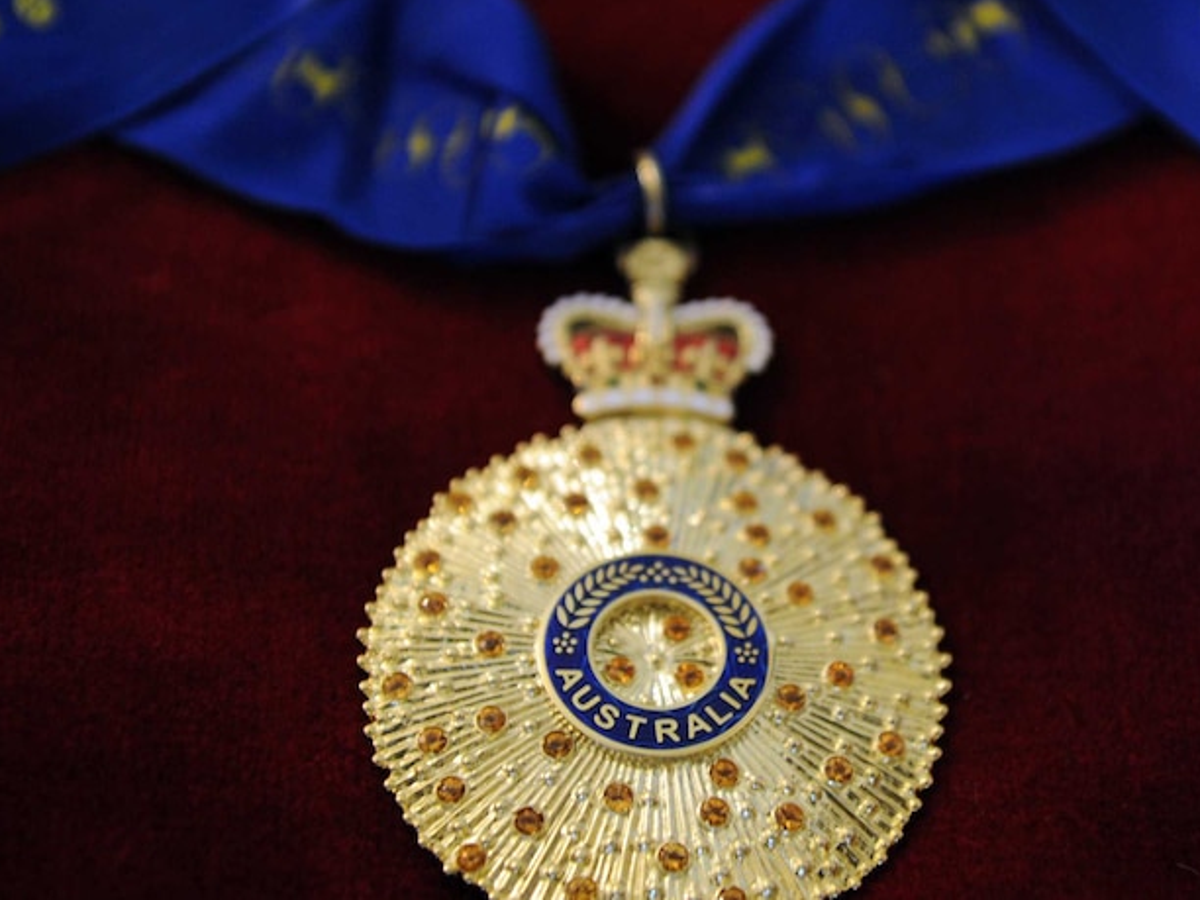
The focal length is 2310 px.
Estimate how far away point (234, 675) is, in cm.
22.4
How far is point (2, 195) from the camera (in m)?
0.259
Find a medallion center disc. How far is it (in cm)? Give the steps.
Position in the image: (655, 655)
Opposite edges: (542, 640), (767, 669)
Span in the image = sqrt((767 - 542)**2 + (669 - 640)**2) = 227 px
True span ~ 2.2 cm
Distance = focal length * true span / span in the image = 2310 * 2.2 / 227 = 22.4 cm
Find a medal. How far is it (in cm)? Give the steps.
Position in the image: (653, 638)
Opposite edges: (624, 255), (677, 891)
Span in the image = sqrt((677 - 624)**2 + (891 - 255)**2) = 638 px
True span ~ 6.3 cm
Distance = focal length * true span / span in the image = 2310 * 6.3 / 638 = 22.8 cm
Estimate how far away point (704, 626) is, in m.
0.230
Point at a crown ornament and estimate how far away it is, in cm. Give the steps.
Position in the image: (653, 342)
Opposite edges: (538, 336), (769, 348)
Span in the image = sqrt((769 - 538)**2 + (348 - 336)**2) = 231 px
True span ~ 2.6 cm
Distance = focal length * true span / span in the image = 2310 * 2.6 / 231 = 26.0 cm
